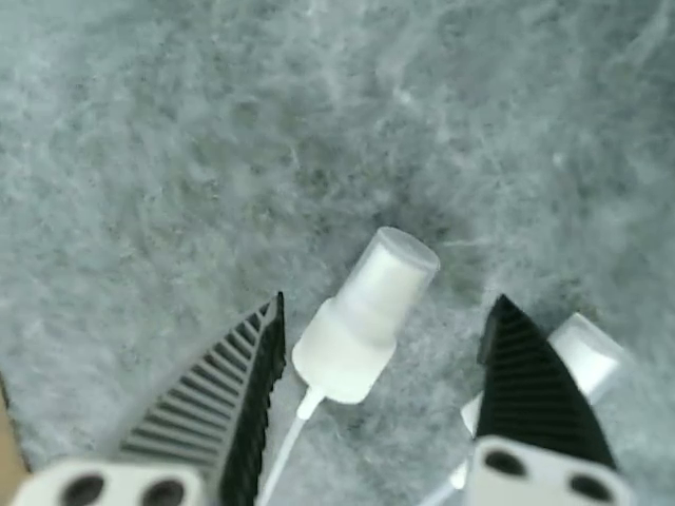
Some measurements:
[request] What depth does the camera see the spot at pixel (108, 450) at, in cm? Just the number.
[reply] 8.0
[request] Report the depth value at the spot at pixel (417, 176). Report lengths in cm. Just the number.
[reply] 11.7
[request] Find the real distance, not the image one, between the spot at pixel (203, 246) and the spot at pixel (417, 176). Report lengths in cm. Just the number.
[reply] 6.0
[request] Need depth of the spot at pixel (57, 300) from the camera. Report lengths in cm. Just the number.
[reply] 14.2
